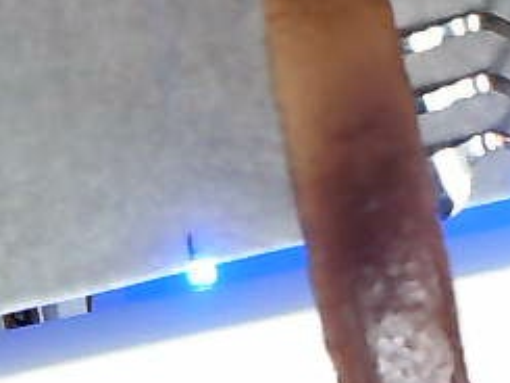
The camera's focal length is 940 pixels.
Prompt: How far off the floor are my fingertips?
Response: 4.8 inches.

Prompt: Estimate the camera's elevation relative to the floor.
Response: 9.1 inches.

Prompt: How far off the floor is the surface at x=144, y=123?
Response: 0.0 inches.

